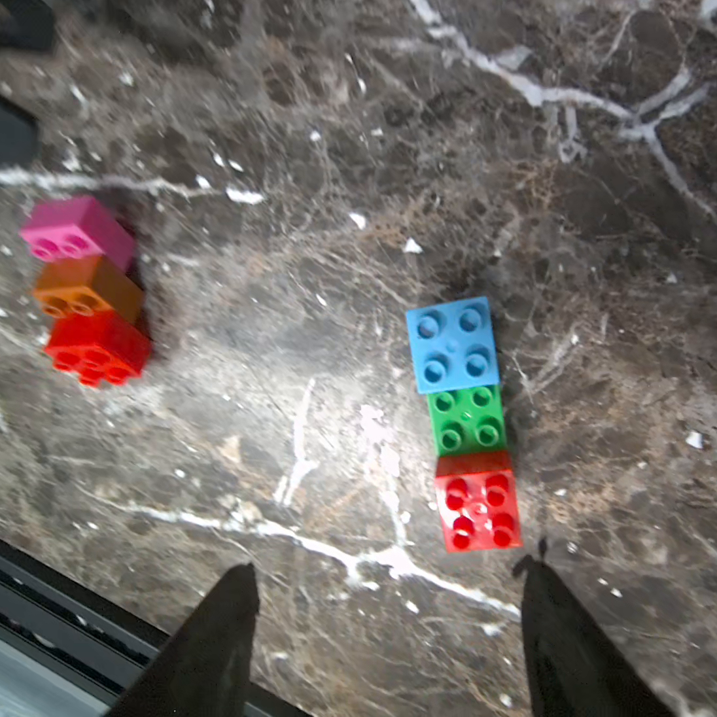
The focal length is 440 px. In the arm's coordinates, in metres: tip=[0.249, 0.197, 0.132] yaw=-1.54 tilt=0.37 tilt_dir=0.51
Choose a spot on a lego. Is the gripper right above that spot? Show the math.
Lego: at (467, 420)
Where the gripper would land: (425, 421)
Offset right in the picture ≈ 0.018 m
Offset up in the picture ≈ 0.002 m
Picture right, in the arm's axes = (cos(yaw), sin(yaw)) = (cos(-1.54), sin(-1.54)) = (0.031, -1.000)
Picture up, in the arm's axes = (-sin(yaw), cos(yaw)) = (1.000, 0.031)
Move = offset right · picture right + offset up · picture up = 0.018 · (0.031, -1.000) + 0.002 · (1.000, 0.031) = (0.003, -0.018) m
Target = tip + move = (0.249, 0.197) + (0.003, -0.018) = (0.252, 0.179) m
Distance to move = √(0.003² + (-0.018)²) = 0.018 m
Lined up (within 0.02 m)? 0.018 < 0.02, so yes
